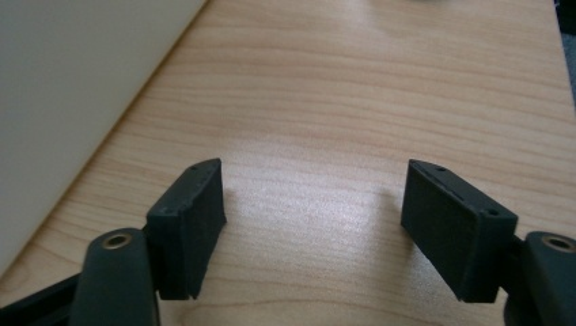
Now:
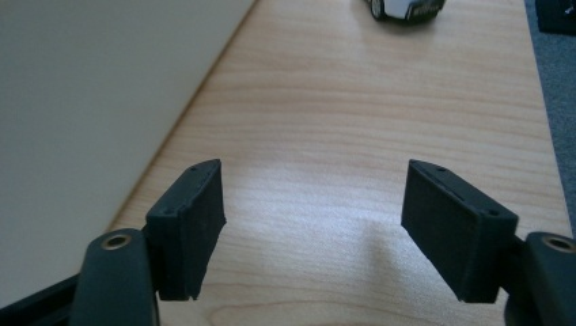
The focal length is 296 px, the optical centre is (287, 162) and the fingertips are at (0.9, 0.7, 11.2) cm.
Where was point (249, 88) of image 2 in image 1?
[237, 47]
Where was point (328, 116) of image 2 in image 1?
[329, 84]
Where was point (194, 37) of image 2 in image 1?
out of view
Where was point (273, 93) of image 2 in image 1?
[266, 53]
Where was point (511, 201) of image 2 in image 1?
[534, 190]
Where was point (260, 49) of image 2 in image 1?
[251, 3]
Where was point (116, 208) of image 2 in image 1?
[69, 182]
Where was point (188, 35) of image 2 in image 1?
out of view
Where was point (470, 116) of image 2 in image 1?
[490, 93]
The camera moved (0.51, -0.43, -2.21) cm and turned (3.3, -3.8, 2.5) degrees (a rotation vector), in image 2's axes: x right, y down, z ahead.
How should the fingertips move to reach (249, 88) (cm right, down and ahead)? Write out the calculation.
Match in image 1: (237, 47)
Lens distortion: small
Without the rotation = (237, 47) rotated by (-3.3, 3.8, -2.5) degrees = (253, 69)
Parallax in y = 69 - 88 = -19 px
Pixels from centre = 69 - 162 = -93 px
Depth = (focal length * move down - pixels from centre * move ahead) / parallax = (296 * (-0.43) - (-93) * (-2.21)) / (-19) = (-127.28 - 205.53) / (-19) = -332.81 / (-19) = 17.5 cm
Right of the camera = (x - centre x) * depth / focal length = (249 - 287) * 17.5 / 296 = -2.2 cm
Down from the camera = (y - centre y) * depth / focal length = (88 - 162) * 17.5 / 296 = -4.4 cm
From the fingertips = (right, down, depth) - fingertips = (-2.2, -4.4, 17.5) - (0.9, 0.7, 11.2) = (-3.1, -5.1, 6.3) cm
Between the fingers? no
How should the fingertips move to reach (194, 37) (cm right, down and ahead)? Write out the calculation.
Match in image 1: out of view, so can't triangulate
Estimated depth ≈ 15.5 cm
Right of the camera = (x - centre x) * depth / focal length = (194 - 287) * 15.5 / 296 = -4.9 cm
Down from the camera = (y - centre y) * depth / focal length = (37 - 162) * 15.5 / 296 = -6.5 cm
From the fingertips = (right, down, depth) - fingertips = (-4.9, -6.5, 15.5) - (0.9, 0.7, 11.2) = (-5.8, -7.2, 4.3) cm
Between the fingers? no
